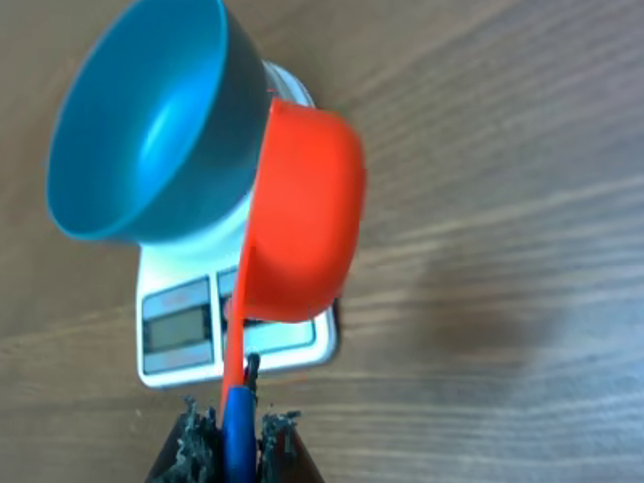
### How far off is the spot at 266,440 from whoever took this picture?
Maybe 7.9 centimetres.

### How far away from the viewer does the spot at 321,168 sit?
12.7 centimetres, roughly.

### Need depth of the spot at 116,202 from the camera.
Depth: 35.3 centimetres.

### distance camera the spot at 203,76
The spot at 203,76 sits about 36.4 centimetres away.

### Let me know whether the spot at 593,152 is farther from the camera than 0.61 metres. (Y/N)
N

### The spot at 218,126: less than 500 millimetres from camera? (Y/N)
Y

